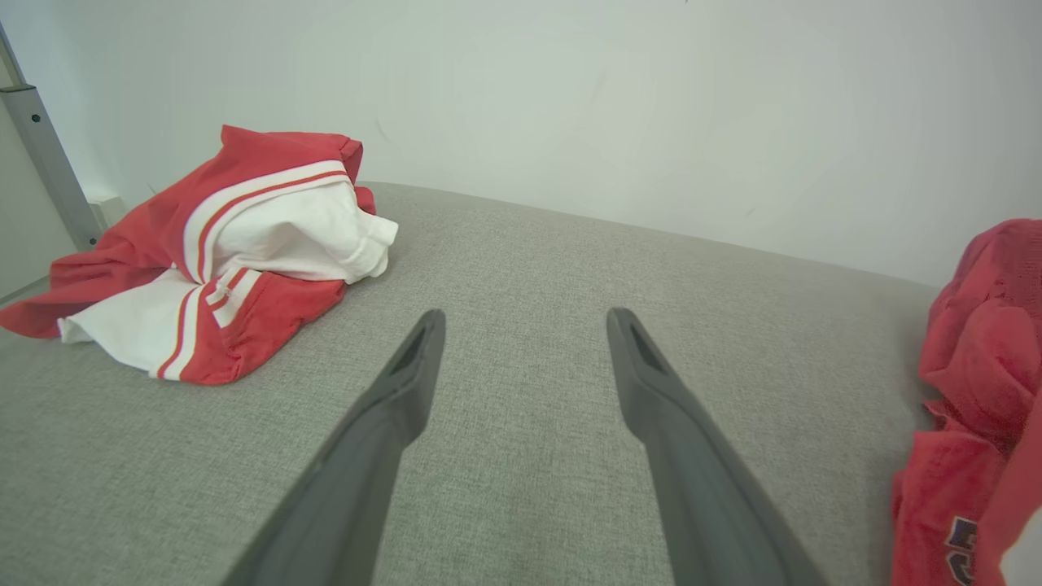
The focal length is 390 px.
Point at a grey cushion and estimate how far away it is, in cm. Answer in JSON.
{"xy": [150, 465], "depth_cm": 17.7}
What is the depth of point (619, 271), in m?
0.340
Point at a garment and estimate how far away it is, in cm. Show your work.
Location: (233, 257)
Opposite edges: (109, 353), (361, 153)
Size in the image = √((361 − 109)² + (353 − 153)²) = 322 px
Actual size ≈ 21.3 cm
Depth = focal length × actual size / size in the image = 390 × 21.3 / 322 = 25.8 cm
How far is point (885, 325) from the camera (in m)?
0.325
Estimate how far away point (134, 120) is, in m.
0.650
